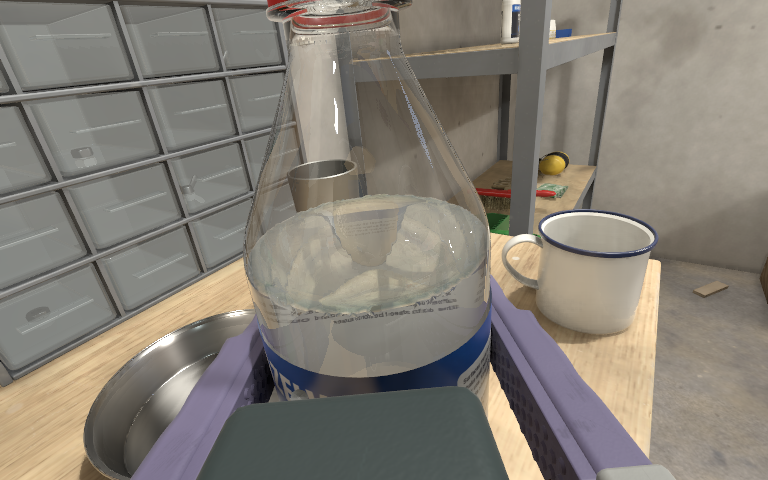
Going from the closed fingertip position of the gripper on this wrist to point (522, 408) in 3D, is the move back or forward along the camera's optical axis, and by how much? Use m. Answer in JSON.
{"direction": "back", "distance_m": 0.069}

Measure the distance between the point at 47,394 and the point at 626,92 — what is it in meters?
2.246

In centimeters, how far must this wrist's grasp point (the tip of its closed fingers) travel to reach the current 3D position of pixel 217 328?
21.8

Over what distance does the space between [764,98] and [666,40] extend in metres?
0.451

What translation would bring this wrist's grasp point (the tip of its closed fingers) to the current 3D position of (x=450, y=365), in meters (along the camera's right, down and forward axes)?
(0.018, 0.006, -0.071)

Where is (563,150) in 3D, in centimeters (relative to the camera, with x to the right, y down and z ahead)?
(96.9, -48.3, 210.1)

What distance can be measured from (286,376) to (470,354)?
0.048 m

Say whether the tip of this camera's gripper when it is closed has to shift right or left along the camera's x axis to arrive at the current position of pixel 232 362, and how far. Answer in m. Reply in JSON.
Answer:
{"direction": "left", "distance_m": 0.043}

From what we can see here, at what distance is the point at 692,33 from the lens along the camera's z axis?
1.638 m

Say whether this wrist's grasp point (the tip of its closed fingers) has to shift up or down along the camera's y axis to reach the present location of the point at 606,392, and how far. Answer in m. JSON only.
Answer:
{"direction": "down", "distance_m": 0.082}

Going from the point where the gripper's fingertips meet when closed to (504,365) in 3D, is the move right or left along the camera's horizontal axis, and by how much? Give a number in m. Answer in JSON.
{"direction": "right", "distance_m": 0.036}

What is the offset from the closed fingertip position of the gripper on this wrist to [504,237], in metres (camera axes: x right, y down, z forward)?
(0.157, -0.028, 0.335)

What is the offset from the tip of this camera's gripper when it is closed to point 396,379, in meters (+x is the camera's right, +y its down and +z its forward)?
(0.005, 0.008, -0.076)

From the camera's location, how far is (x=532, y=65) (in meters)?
0.635

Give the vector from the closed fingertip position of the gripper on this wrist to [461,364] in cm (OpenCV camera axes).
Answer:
(2.1, 0.7, -6.8)

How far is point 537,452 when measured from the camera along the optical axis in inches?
3.56

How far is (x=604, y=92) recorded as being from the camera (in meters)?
1.514

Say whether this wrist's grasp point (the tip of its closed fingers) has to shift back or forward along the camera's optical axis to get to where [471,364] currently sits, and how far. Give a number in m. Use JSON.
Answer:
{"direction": "back", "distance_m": 0.064}

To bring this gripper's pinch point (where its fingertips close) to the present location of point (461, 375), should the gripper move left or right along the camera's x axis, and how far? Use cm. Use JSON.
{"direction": "right", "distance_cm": 2.2}

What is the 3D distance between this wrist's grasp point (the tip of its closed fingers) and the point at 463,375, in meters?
0.070
